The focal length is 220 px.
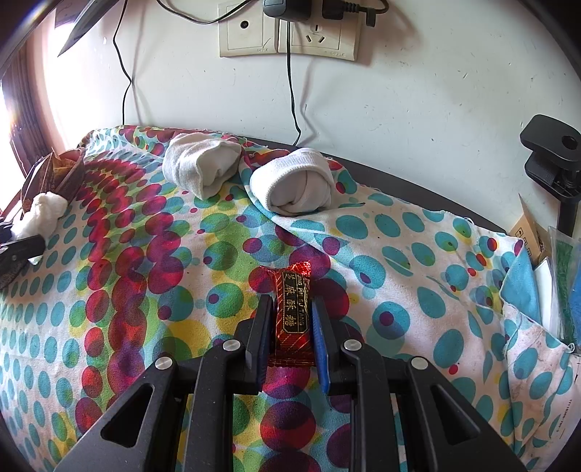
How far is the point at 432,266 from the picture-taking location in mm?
146

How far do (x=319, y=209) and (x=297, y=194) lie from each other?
0.03 m

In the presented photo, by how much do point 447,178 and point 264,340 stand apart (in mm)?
252

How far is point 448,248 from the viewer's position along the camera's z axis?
0.16 m

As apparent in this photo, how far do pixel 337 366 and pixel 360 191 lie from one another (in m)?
0.17

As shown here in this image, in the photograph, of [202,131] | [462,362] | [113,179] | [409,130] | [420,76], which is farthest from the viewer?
[202,131]

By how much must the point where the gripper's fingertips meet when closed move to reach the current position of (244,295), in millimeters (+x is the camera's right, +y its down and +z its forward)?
(-29, -6, 2)

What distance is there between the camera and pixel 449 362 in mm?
93

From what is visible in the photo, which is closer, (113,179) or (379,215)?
(379,215)

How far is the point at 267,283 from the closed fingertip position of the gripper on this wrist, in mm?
22

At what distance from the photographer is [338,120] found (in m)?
0.22

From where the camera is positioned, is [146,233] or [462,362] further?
[146,233]

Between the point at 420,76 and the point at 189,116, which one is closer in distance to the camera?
the point at 420,76

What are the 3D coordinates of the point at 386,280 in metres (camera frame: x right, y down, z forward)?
(0.055, 0.020, 0.118)

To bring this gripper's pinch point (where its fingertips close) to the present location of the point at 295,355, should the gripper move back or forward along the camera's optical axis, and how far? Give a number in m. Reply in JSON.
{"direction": "back", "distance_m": 0.034}

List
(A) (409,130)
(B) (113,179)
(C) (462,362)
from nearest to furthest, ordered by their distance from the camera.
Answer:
(C) (462,362)
(A) (409,130)
(B) (113,179)

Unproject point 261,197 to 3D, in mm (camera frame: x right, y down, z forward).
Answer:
(-20, -33, 151)

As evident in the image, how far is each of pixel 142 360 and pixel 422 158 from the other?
30.6 cm

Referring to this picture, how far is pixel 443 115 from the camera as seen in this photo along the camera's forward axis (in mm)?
157

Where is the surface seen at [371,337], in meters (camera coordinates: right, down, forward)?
(0.046, 0.053, 0.114)

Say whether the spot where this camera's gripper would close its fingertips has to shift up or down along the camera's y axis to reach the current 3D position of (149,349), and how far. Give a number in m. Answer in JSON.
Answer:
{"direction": "down", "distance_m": 0.025}

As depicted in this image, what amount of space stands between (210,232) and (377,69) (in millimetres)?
221

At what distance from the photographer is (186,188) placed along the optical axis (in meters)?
0.18

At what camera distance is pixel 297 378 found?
100 mm

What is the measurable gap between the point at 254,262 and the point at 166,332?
0.241 feet

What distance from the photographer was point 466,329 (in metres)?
0.10

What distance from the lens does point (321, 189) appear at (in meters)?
0.15
